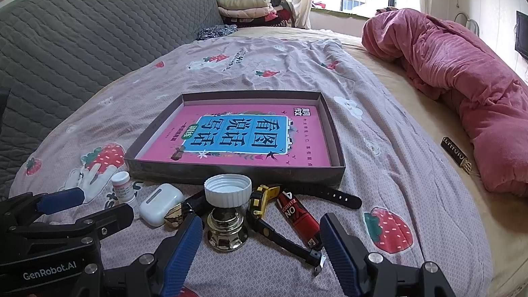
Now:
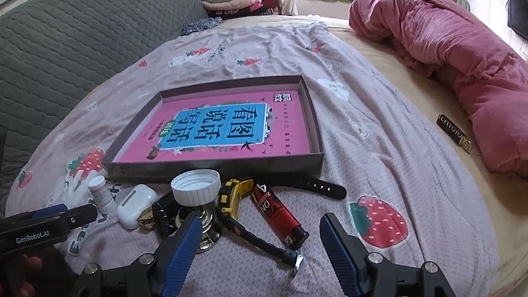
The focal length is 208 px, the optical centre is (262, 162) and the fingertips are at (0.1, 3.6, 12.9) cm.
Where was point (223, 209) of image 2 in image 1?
[255, 212]
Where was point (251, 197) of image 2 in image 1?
[276, 203]
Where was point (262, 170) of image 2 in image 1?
[287, 179]
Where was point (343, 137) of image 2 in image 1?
[358, 153]
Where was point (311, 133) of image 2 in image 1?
[330, 148]
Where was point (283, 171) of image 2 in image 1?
[305, 181]
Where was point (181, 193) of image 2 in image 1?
[215, 195]
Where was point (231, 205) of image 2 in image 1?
[262, 208]
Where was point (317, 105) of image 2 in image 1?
[335, 122]
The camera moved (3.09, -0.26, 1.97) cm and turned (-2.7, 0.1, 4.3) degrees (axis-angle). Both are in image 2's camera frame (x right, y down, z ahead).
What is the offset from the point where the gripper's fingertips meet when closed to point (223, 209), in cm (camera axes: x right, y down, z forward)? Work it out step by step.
Match in image 1: (255, 212)
Lens distortion: small
Without the rotation = (255, 212) rotated by (2.7, -0.1, -4.3) degrees = (258, 202)
Disparity in x = 258 − 223 = 35 px
Pixels from centre = 258 − 262 = -4 px
Depth = (focal length × move right − pixels from centre × move ahead) / disparity = (208 × 3.09 − (-4) × 1.97) / 35 = (642.72 − (-7.88)) / 35 = 650.6 / 35 = 18.6 cm
Right of the camera ≈ -3.6 cm
Down from the camera ≈ 4.4 cm
From the fingertips = (right, down, depth) − fingertips = (-3.6, 4.4, 18.6) − (0.1, 3.6, 12.9) = (-3.7, 0.8, 5.7) cm
Between the fingers? no
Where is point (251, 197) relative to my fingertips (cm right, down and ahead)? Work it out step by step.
Match in image 1: (276, 203)
Lens distortion: small
Without the rotation = (276, 203) rotated by (2.7, -0.1, -4.3) degrees = (278, 192)
Disparity in x = 278 − 251 = 27 px
Pixels from centre = 278 − 262 = 16 px
Depth = (focal length × move right − pixels from centre × move ahead) / disparity = (208 × 3.09 − 16 × 1.97) / 27 = (642.72 − 31.52) / 27 = 611.2 / 27 = 22.6 cm
Right of the camera = (x − centre x) × depth / focal length = (251 − 262) × 22.6 / 208 = -1.2 cm
Down from the camera = (y − centre y) × depth / focal length = (197 − 162) × 22.6 / 208 = 3.8 cm
From the fingertips = (right, down, depth) − fingertips = (-1.2, 3.8, 22.6) − (0.1, 3.6, 12.9) = (-1.3, 0.2, 9.7) cm
Between the fingers? no
